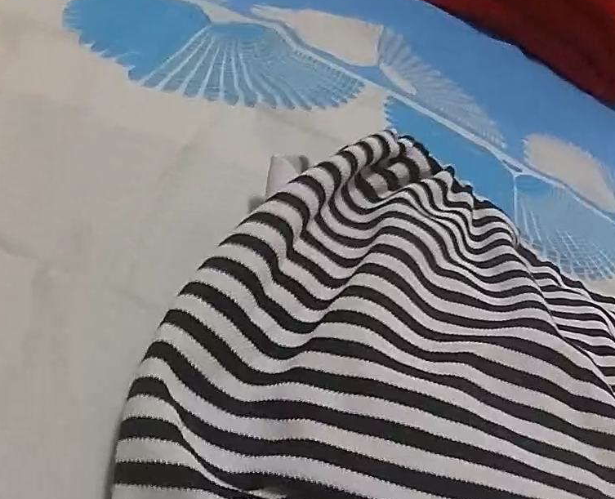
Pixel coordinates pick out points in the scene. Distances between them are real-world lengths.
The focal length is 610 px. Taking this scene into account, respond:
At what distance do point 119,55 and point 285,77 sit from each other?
0.14 metres

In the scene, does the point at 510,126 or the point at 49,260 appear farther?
the point at 510,126

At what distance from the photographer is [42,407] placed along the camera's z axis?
222 millimetres

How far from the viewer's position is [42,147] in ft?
1.11

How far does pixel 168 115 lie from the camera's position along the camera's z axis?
0.41 metres

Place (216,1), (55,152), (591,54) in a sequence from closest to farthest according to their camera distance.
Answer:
(55,152)
(216,1)
(591,54)

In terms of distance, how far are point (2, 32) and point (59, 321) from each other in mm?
298

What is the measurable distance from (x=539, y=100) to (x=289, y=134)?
47.3 centimetres

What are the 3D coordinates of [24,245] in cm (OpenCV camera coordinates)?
(-14.0, -0.7, 27.9)

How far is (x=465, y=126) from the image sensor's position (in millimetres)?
587

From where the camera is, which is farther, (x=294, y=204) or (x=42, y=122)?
(x=42, y=122)

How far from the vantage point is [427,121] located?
55.7cm

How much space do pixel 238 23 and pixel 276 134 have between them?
0.617 feet

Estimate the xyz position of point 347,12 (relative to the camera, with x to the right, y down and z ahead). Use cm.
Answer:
(4.7, -29.2, 69.9)

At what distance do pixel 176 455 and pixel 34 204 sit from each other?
0.601 ft

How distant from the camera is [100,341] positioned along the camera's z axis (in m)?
0.26

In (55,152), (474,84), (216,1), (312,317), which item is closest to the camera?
(312,317)

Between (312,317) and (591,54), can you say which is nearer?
(312,317)

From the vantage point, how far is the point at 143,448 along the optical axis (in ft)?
0.60

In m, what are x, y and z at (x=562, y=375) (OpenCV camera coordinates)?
(0.121, 0.056, 0.264)

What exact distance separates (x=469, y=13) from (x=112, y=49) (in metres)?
0.63

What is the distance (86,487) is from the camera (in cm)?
20.4

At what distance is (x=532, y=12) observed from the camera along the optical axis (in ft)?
2.82
